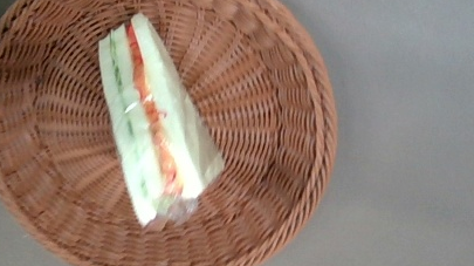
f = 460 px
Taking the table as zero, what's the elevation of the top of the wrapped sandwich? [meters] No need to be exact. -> 0.13 m
